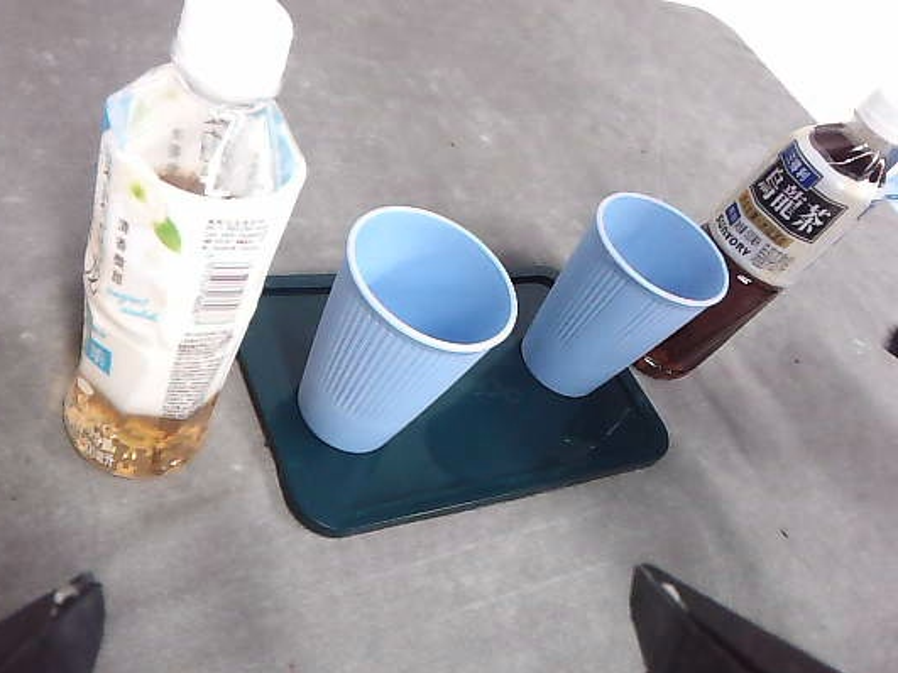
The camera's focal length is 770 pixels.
Operator: Relative to the hand, does the label seen at column 790, row 212 fall on the left or right? Use a full sentence.
Robot: To center on the label seen at column 790, row 212, the arm must translate right.
Operator: Please estimate how far the label seen at column 790, row 212 lies ahead of the gripper tips along its pointing axis. Report lengths in centimetres. A rough figure will do. Use a full sentence.
Robot: The gripper's remaining advance to be level with the label seen at column 790, row 212 is 34 cm.
Operator: what in-plane offset gets the end effector aligned with the bottle seen at column 200, row 164 in the wrist cam view
Report lengths in centimetres. A rough figure will do. Use a full sentence.
Robot: To aim the arm at the bottle seen at column 200, row 164, jog it 5 cm to the left and 6 cm up.
Operator: Forward gap along the gripper's axis between gripper tips and the bottle seen at column 200, row 164, in centimetres? A rough figure will do. Use a full sentence.
Robot: For the fingertips to be even with the bottle seen at column 200, row 164, the arm must advance 13 cm.
Operator: left or right for the tray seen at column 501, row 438
Use a full sentence.
Robot: Relative to my fingers, the tray is on my right.
